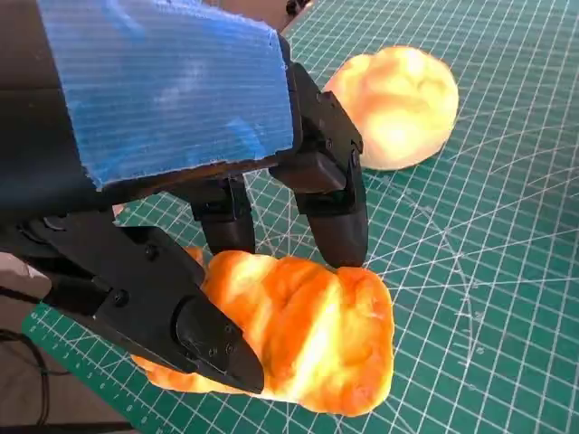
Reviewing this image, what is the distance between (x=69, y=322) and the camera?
19.2cm

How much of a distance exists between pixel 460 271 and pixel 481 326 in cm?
2.8

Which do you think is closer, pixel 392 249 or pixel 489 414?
pixel 489 414

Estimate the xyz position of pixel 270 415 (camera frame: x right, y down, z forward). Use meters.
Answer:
(-0.008, 0.086, 0.154)

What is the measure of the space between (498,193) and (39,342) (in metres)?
0.264

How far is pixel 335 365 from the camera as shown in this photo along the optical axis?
0.410ft

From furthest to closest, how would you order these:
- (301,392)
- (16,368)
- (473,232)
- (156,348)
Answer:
(16,368) → (473,232) → (301,392) → (156,348)

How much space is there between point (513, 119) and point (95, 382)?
0.282m

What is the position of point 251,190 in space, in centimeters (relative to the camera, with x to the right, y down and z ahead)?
(-2.3, -1.8, 22.3)

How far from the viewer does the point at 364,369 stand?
4.85 inches

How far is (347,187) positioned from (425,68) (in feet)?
0.365

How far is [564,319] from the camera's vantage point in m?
0.157

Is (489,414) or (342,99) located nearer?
(489,414)

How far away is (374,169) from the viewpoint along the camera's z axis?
8.50 inches

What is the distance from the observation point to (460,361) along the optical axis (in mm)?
155

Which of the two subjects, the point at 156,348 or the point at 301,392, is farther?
the point at 301,392

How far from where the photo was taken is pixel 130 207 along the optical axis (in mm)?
230

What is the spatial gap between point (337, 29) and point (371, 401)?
0.295m

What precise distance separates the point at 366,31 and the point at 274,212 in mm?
194

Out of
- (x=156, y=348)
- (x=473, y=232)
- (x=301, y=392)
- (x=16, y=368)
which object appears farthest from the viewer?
(x=16, y=368)

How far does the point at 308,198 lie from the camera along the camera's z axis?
136 millimetres

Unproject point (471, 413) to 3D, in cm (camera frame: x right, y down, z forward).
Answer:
(7.5, 8.0, 14.4)

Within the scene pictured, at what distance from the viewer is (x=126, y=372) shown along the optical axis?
0.570 ft
